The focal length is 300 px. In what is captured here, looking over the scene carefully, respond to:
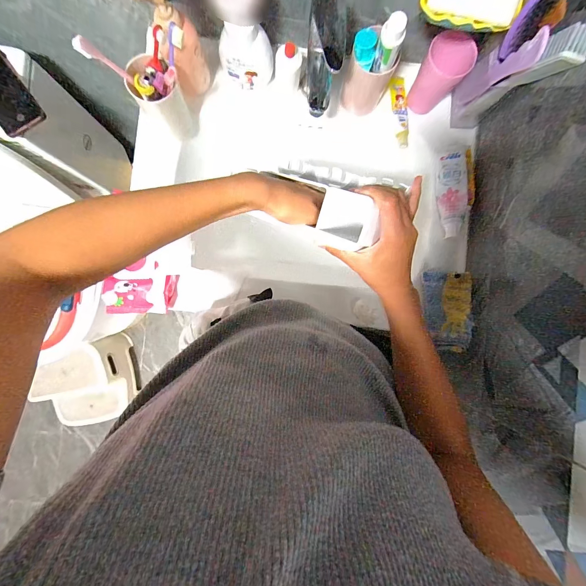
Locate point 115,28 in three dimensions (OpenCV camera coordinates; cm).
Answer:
(-30.2, -45.0, 50.9)

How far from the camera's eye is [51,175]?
2.142 feet

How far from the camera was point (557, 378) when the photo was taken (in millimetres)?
343

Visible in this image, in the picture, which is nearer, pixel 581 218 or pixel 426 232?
pixel 581 218

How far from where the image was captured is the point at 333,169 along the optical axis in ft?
1.39

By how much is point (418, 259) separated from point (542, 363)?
0.24 metres

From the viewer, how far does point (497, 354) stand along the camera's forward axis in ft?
1.43

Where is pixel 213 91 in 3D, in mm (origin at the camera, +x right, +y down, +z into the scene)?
(-136, -347, 516)

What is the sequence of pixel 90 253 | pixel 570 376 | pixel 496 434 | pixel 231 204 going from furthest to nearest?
pixel 496 434
pixel 570 376
pixel 231 204
pixel 90 253

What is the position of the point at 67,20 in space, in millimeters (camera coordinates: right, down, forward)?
(-378, -457, 502)

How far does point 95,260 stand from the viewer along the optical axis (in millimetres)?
234

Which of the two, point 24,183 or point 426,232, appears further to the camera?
point 24,183

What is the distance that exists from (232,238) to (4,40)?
530 millimetres

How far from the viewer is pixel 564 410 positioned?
1.082 feet

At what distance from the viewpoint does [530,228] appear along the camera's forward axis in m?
0.41

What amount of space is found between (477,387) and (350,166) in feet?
1.45

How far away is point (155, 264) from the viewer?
476mm

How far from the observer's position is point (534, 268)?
393mm

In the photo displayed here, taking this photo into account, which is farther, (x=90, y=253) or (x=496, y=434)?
(x=496, y=434)

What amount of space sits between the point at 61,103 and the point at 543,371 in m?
0.97

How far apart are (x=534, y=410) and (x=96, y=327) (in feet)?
3.60

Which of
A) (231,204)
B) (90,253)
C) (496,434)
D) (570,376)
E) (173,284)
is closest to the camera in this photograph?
(90,253)

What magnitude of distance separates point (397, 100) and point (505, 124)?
17.7 centimetres
